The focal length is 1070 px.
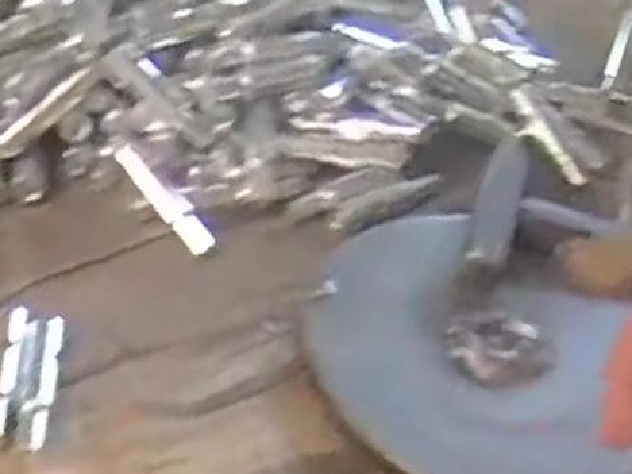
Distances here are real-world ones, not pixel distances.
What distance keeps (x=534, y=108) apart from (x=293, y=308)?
161mm

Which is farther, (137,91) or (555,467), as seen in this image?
(137,91)

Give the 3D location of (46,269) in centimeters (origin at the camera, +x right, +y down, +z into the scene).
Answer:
(-9.8, 1.2, 38.4)

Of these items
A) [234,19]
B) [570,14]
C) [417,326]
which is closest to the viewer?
[417,326]

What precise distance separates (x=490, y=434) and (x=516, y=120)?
0.552 feet

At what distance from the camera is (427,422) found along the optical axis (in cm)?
34.9

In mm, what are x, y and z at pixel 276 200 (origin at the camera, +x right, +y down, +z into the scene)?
(-16, -14, 418)

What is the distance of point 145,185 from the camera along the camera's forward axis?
0.399m

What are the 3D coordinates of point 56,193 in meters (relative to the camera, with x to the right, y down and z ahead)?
(-0.101, -0.017, 0.409)

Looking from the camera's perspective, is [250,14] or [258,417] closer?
[258,417]

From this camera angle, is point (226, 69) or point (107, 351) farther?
point (226, 69)

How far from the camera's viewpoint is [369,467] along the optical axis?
0.340 m

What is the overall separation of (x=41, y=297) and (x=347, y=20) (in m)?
0.178

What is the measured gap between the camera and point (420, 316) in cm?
37.9

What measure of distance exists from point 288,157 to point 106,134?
7.3 centimetres

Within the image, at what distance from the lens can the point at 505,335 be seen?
14.69 inches

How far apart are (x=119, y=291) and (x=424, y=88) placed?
163mm

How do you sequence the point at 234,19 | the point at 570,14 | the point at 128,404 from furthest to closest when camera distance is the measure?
the point at 570,14 → the point at 234,19 → the point at 128,404

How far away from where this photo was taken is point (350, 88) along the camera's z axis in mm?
443

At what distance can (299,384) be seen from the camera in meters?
0.357

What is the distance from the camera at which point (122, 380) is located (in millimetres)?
348

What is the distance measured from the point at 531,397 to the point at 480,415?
1.9 centimetres

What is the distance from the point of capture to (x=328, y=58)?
1.444 ft
